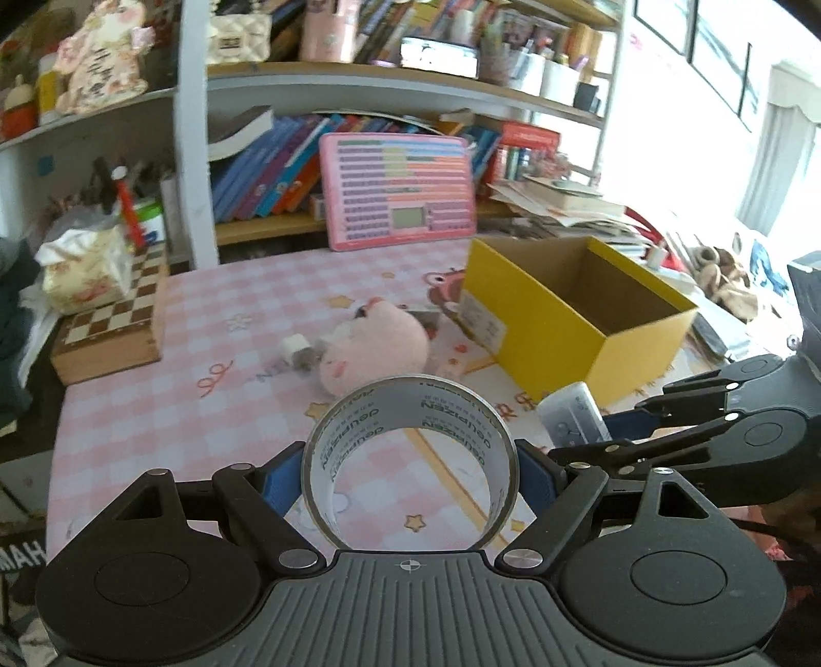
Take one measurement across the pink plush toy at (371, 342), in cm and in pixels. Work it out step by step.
True size: about 10.0 cm
Edge pixels: (323, 357), (422, 327)
Apparent size = sqrt((422 - 323)^2 + (357 - 327)^2) = 103 px
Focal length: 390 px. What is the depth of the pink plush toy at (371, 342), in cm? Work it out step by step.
Depth = focal length * true size / apparent size = 390 * 10.0 / 103 = 37.9 cm
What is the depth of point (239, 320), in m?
0.46
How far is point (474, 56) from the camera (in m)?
0.57
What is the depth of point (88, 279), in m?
0.33
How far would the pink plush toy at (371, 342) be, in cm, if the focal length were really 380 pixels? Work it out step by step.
Depth = focal length * true size / apparent size = 380 * 10.0 / 103 = 36.9 cm
